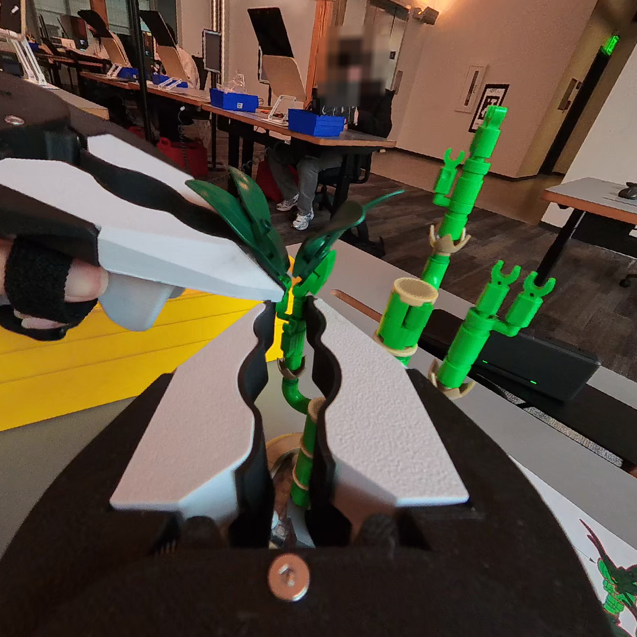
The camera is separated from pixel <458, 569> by 2.0 inches.
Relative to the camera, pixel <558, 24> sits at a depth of 208.9 inches.
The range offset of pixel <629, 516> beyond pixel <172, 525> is 9.1 inches.
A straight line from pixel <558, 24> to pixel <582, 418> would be 279.8 inches long.
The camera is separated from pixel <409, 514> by 2.5 inches.
